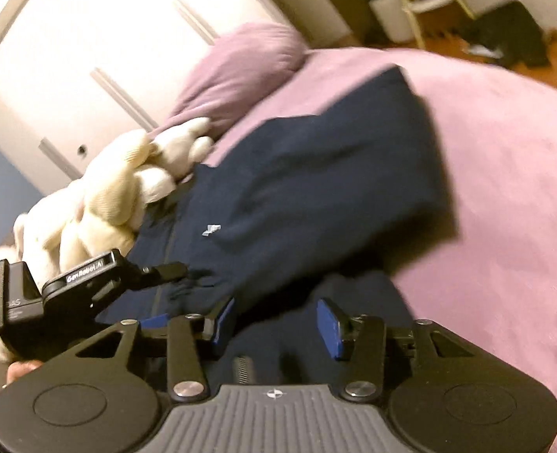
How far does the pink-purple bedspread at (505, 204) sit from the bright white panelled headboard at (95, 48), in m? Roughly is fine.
2.43 m

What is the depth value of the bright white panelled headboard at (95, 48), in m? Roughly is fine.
1.54 m

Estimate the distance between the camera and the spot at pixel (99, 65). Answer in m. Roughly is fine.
1.63 m

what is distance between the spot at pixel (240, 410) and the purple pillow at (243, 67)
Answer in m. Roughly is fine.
0.83 m

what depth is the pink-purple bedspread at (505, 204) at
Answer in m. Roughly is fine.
0.14 m

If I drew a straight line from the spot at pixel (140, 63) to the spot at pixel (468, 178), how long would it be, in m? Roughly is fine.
2.23 m

